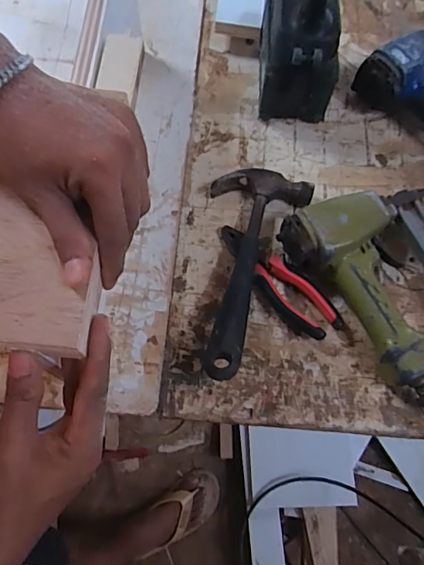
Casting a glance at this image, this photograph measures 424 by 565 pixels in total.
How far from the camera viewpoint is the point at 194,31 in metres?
0.61

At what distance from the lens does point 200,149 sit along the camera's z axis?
549 millimetres

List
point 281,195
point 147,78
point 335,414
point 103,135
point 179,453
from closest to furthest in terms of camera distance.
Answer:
point 103,135 < point 335,414 < point 281,195 < point 147,78 < point 179,453

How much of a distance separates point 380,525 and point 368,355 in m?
0.85

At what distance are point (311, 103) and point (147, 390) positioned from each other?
0.37 meters

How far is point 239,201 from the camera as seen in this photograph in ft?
1.71

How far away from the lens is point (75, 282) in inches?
10.59

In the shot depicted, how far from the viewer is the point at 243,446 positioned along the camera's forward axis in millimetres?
1083

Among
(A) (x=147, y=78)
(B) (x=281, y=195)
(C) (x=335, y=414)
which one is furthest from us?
(A) (x=147, y=78)

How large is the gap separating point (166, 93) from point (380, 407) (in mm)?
448

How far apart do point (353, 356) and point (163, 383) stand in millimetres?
196

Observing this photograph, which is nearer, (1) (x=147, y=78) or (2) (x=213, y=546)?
(1) (x=147, y=78)

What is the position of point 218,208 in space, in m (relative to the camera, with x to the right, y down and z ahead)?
(0.008, -0.086, 0.517)

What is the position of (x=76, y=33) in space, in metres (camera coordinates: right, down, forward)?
(-0.189, -0.345, 0.618)

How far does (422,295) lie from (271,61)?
1.001 feet

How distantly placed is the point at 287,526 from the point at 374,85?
0.97 metres

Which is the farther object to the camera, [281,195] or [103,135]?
[281,195]

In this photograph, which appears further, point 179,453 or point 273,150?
point 179,453

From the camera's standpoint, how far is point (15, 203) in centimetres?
29.6

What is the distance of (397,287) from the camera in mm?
485

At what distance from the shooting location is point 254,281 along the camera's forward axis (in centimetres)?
47.2

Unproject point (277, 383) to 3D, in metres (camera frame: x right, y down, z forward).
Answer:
(0.066, 0.102, 0.442)

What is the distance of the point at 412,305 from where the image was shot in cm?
47.7
